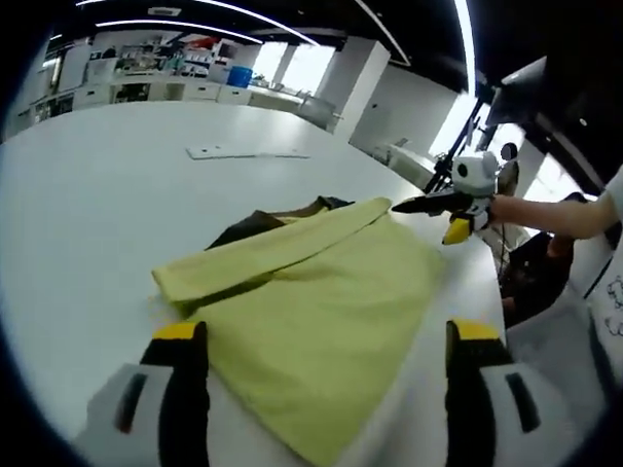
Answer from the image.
Of the two, the spot at (288, 107) and the spot at (267, 312), the farther is the spot at (288, 107).
From the viewpoint, the spot at (355, 254) is farther than the spot at (271, 355) by approximately 5 inches.
From where the picture was taken, the spot at (474, 281) is about 13 inches away.
The camera's distance to the spot at (444, 111) comes out to 137 inches.
